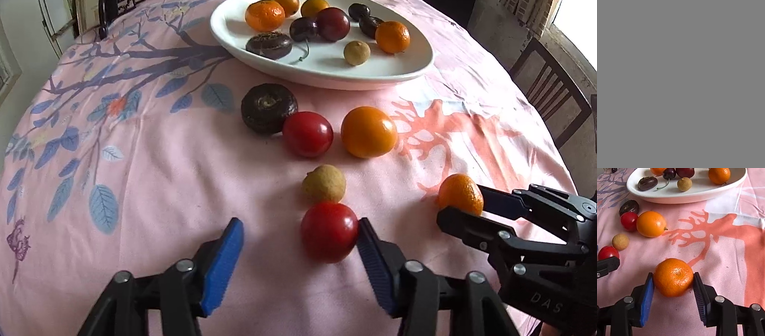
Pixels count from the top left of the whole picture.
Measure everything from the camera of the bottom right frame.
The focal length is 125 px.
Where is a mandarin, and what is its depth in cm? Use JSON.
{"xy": [673, 277], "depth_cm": 10.6}
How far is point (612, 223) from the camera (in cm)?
21.4
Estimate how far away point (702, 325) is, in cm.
9.8
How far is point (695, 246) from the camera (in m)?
0.149
